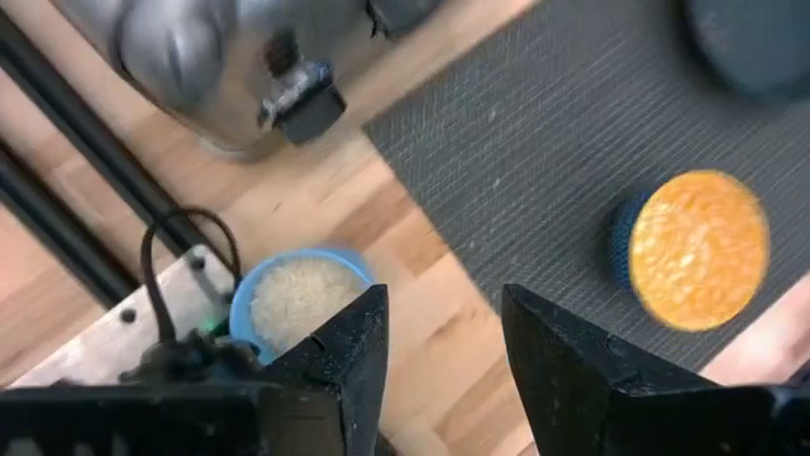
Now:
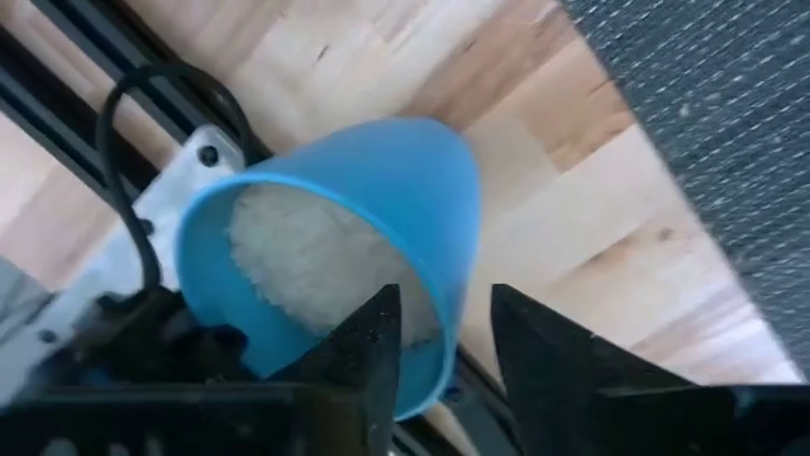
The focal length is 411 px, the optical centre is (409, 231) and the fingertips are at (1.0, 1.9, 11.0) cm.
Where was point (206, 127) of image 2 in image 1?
[199, 246]
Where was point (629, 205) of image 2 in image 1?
[453, 297]
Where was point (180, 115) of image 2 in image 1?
[182, 239]
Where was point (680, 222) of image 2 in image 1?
[480, 306]
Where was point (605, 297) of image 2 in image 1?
[447, 357]
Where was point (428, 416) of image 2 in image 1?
out of view
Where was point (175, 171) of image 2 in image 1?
[168, 275]
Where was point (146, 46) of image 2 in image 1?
[166, 197]
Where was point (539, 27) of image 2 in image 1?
[397, 203]
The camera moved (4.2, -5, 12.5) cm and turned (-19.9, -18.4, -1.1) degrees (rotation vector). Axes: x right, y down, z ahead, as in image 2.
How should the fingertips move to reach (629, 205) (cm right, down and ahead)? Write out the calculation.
Same point in image 1: (453, 297)
Lens distortion: small
With the camera's turn undone = (453, 297) rotated by (19.9, 18.4, 1.1) degrees = (598, 153)
Shift in y = 153 - 205 = -52 px
Pixels from centre = 153 - 231 = -78 px
Depth = (focal length × move down - pixels from centre × move ahead) / shift = (411 × (-5) - (-78) × 12.5) / (-52) = (-2055 - (-975)) / (-52) = -1080 / (-52) = 20.8 cm
Right of the camera ≈ 11.3 cm
Down from the camera ≈ -1.3 cm
From the fingertips = (right, down, depth) - fingertips = (11.3, -1.3, 20.8) - (1.0, 1.9, 11.0) = (10.3, -3.2, 9.8) cm
Would closing now pinch that exact spot? no
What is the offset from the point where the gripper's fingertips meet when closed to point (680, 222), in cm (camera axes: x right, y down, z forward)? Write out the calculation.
Same point in image 1: (480, 306)
Lens distortion: small
With the camera's turn undone = (480, 306) rotated by (19.9, 18.4, 1.1) degrees = (630, 164)
Shift in y = 164 - 222 = -58 px
Pixels from centre = 164 - 231 = -67 px
Depth = (focal length × move down - pixels from centre × move ahead) / shift = (411 × (-5) - (-67) × 12.5) / (-58) = (-2055 - (-837.5)) / (-58) = -1217.5 / (-58) = 21.0 cm
Right of the camera ≈ 14.0 cm
Down from the camera ≈ -0.5 cm
From the fingertips = (right, down, depth) - fingertips = (14.0, -0.5, 21.0) - (1.0, 1.9, 11.0) = (13.0, -2.4, 10.0) cm
Would closing now pinch that exact spot? no
